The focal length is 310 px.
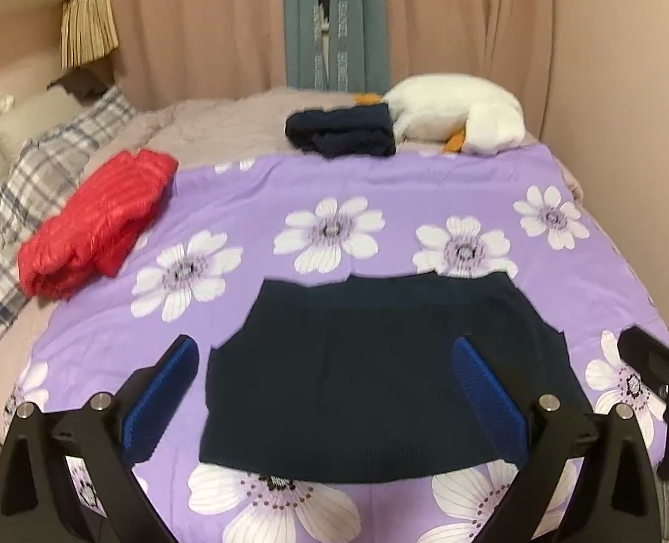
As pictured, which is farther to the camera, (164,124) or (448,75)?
(164,124)

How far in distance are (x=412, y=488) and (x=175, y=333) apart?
44.1 cm

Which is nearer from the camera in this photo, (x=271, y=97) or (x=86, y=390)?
(x=86, y=390)

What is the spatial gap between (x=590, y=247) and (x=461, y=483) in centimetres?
61.9

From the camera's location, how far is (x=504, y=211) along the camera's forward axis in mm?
701

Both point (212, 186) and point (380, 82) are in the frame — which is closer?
point (212, 186)

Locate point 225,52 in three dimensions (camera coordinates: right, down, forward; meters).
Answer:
(-0.498, -1.005, 1.111)

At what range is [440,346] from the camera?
0.422 metres

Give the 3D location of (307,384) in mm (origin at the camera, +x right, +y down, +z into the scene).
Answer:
(-36, 155, 405)

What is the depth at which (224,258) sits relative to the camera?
2.046ft

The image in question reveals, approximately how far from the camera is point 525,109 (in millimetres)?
1357

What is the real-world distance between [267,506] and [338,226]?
56.1 centimetres

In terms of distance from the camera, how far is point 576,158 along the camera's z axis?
122.6 cm

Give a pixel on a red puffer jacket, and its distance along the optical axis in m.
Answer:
(96, 223), 0.553 m

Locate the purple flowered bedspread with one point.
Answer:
(425, 190)

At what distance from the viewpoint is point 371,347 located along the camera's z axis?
0.433 m

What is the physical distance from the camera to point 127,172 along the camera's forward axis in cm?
66.7

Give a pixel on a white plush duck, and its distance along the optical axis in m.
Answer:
(456, 112), 0.770 m

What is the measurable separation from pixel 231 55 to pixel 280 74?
0.261m

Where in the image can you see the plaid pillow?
(5,241)

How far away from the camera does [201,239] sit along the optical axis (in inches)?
26.33

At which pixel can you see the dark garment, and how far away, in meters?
(385, 377), 0.399 meters
